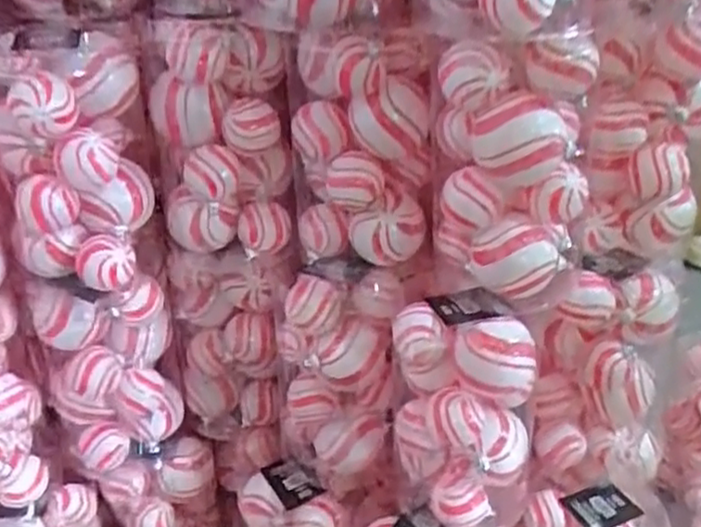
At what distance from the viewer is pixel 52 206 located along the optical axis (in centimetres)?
58.9

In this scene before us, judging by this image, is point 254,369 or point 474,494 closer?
point 474,494

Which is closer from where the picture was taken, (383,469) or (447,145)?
(447,145)

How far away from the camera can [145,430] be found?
28.79 inches

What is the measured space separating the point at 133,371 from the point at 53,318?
0.093m

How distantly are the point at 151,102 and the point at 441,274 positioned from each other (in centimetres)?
29.9

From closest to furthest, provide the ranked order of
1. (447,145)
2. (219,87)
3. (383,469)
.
(447,145)
(219,87)
(383,469)

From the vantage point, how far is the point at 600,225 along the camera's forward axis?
0.636 m

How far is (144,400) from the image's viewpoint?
702mm

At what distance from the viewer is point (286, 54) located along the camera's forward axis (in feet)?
2.097

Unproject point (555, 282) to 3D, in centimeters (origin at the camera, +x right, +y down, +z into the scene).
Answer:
(17.4, 1.6, 59.4)

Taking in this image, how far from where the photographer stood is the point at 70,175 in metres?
0.582

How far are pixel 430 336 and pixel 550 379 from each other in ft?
0.596

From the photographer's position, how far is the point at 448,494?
24.59 inches

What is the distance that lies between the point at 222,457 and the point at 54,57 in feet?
1.542

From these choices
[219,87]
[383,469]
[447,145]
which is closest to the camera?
[447,145]

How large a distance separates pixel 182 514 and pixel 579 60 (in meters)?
0.625

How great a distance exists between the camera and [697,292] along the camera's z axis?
1.429 meters

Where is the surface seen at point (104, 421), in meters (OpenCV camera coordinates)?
(-0.254, 0.163, 0.722)

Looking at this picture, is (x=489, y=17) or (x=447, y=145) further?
(x=447, y=145)

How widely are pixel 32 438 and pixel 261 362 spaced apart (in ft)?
0.798

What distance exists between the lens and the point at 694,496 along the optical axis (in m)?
0.838

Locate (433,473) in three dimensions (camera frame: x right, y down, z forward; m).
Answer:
(0.079, 0.199, 0.663)
